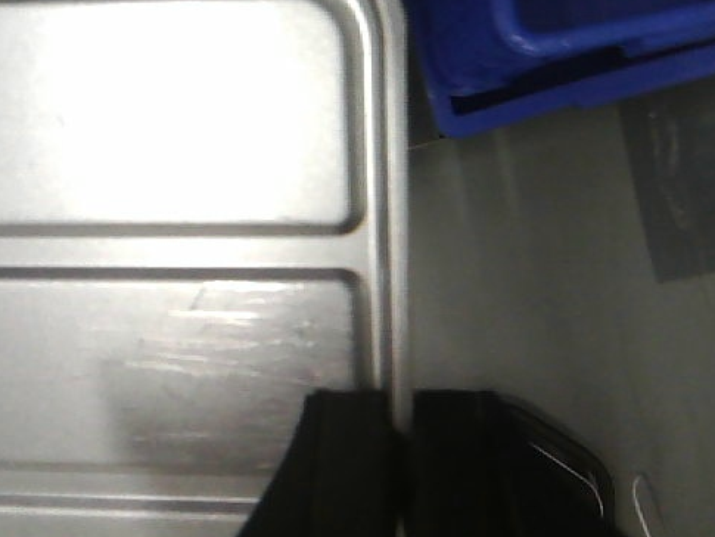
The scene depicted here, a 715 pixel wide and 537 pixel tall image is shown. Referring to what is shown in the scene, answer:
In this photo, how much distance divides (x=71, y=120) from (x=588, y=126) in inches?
35.22

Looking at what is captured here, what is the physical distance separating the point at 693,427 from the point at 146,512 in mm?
908

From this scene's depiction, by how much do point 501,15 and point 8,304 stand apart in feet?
1.50

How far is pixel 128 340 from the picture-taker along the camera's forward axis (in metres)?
0.14

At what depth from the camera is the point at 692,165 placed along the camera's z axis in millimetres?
902

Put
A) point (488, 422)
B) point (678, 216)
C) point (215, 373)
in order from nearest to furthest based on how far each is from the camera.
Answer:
point (488, 422) < point (215, 373) < point (678, 216)

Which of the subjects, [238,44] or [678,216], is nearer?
[238,44]

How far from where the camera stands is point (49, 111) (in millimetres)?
128

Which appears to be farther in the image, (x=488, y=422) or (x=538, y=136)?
(x=538, y=136)

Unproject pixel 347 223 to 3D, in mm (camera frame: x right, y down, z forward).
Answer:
(-2, -8, 128)

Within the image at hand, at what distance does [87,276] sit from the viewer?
0.441 feet

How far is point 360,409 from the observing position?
0.11 metres

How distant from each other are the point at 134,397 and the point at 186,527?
27 mm

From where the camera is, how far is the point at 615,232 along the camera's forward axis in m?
0.90

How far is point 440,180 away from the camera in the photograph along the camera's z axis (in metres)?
0.97

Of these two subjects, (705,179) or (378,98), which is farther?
(705,179)

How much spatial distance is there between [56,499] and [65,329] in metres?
0.03

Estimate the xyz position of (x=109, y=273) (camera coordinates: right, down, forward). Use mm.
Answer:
(-44, 1, 134)

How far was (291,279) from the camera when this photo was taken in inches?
5.11

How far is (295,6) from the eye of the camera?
0.12 meters

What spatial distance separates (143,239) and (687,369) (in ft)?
2.92

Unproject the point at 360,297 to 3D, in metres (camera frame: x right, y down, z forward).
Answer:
(0.001, 0.005, 0.129)

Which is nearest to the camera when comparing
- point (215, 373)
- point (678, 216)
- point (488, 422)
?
point (488, 422)
